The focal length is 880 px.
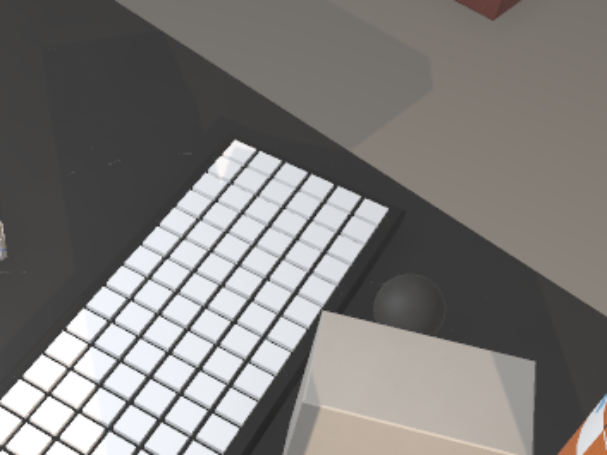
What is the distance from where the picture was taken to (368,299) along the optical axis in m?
0.54

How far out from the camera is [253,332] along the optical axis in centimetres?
49.0

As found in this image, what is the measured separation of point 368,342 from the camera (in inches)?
15.33

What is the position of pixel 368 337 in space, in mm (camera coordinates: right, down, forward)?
(28, 49, 391)

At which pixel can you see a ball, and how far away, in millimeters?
[410, 304], 492 millimeters

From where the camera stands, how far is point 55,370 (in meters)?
0.45

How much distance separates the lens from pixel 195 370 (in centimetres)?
46.6

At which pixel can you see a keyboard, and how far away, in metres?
(124, 424), 0.433 metres

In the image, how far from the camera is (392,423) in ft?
1.19

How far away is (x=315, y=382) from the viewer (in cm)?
37.0

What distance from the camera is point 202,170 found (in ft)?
1.88
